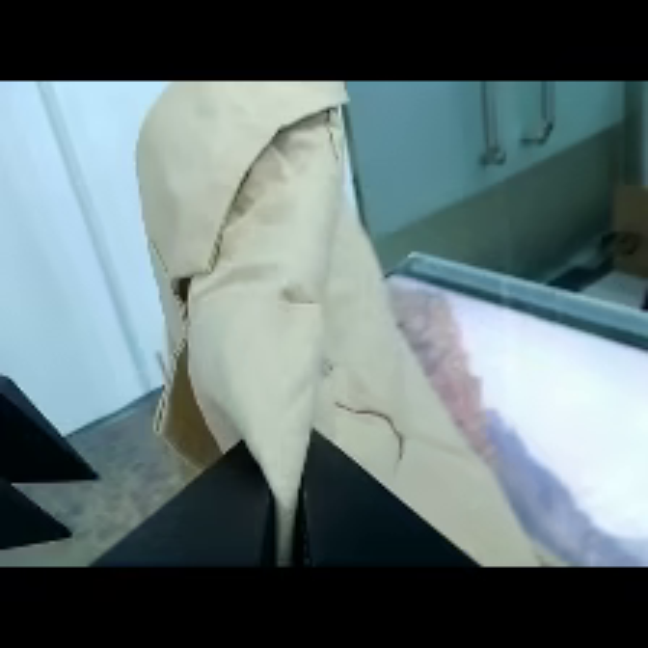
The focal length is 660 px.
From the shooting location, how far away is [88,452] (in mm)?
1087
